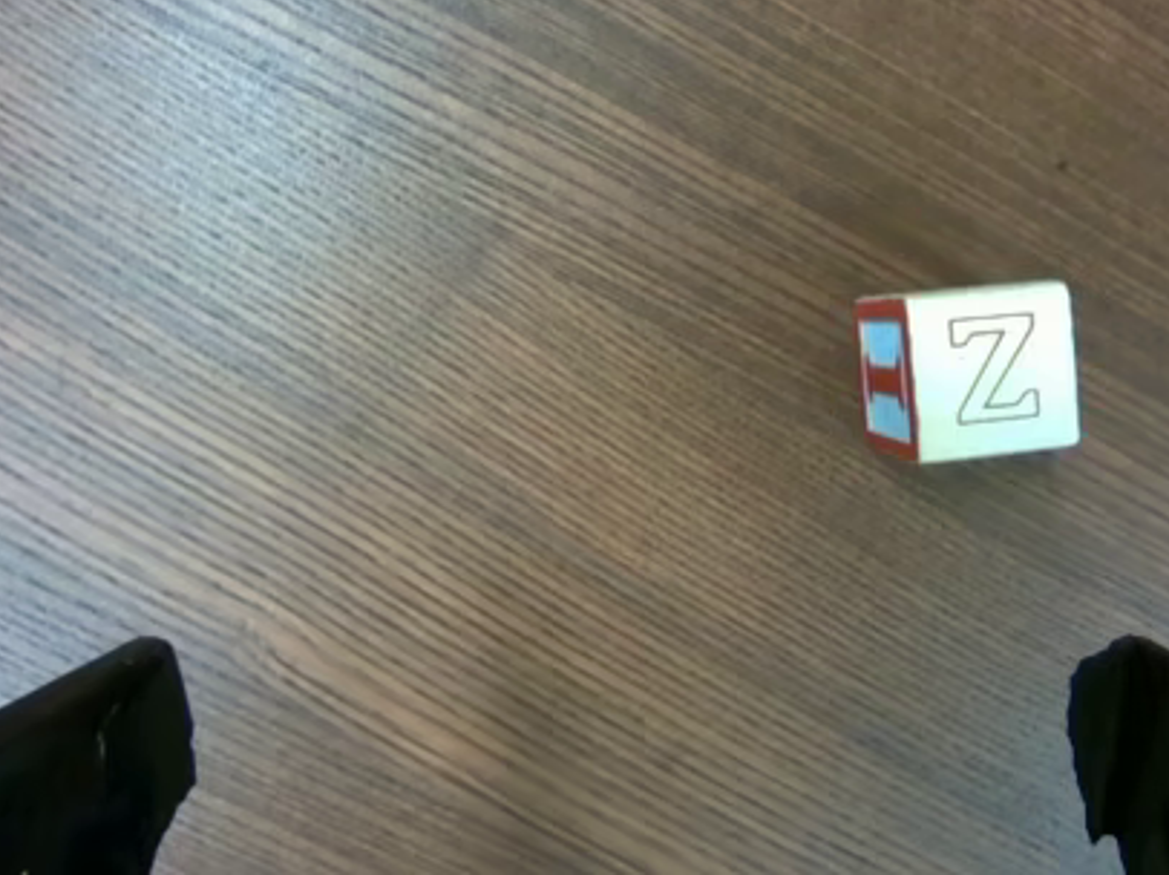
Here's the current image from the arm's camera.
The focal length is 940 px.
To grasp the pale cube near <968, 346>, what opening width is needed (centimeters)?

approx. 3.8 cm

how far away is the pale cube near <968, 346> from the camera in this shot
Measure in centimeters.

approx. 16.3 cm

